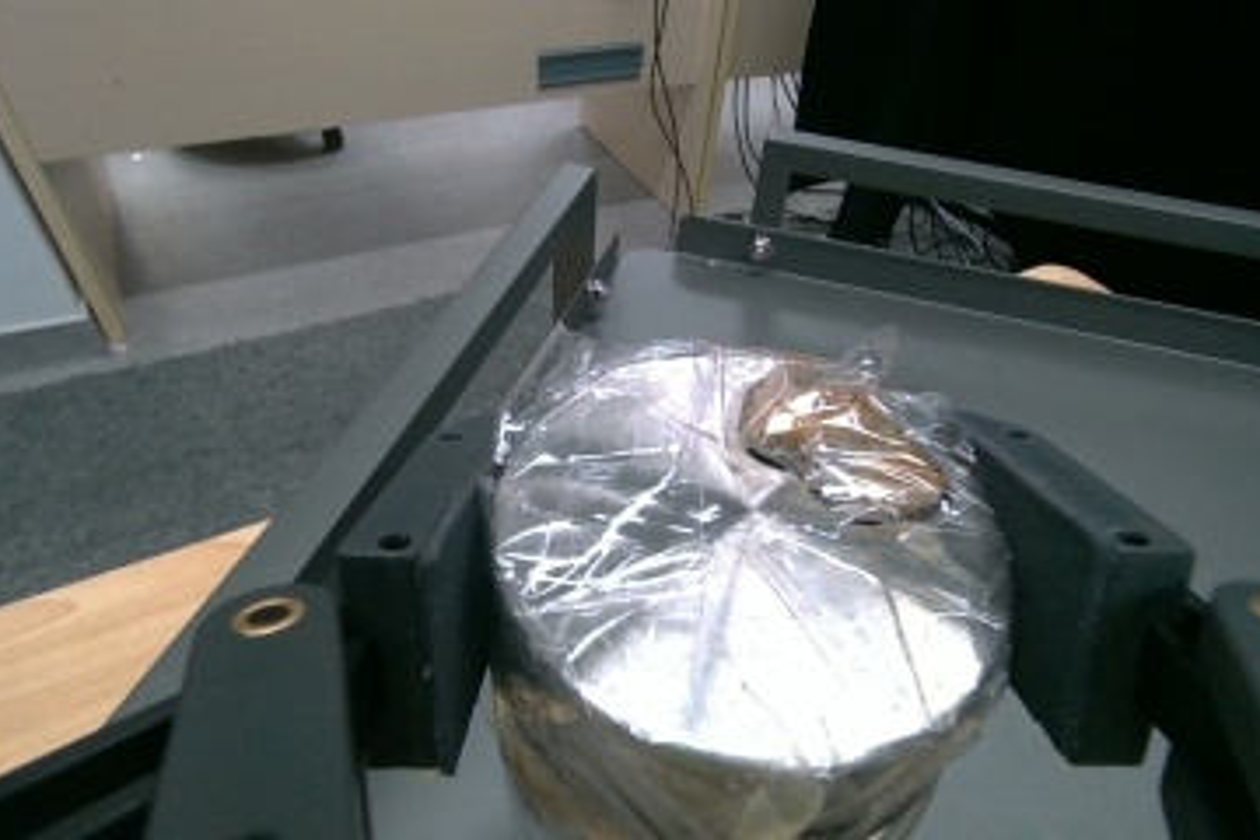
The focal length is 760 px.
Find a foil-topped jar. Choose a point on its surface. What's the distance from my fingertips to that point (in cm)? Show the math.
Where the fingertips would meet: pixel (713, 464), depth ≈ 11.2 cm
Foil-topped jar: pixel (754, 561), depth ≈ 7.6 cm
Forward = object depth − fingertip depth = 7.6 − 11.2 = -3.6 cm
Right of the fingertips ≈ 0.1 cm
Down from the fingertips ≈ 0.8 cm
Distance = √(forward² + right² + down²) = √((-3.6)² + 0.1² + 0.8²) = 3.7 cm
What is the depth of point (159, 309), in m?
1.440
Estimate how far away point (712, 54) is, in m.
1.574
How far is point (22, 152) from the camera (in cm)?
110.5
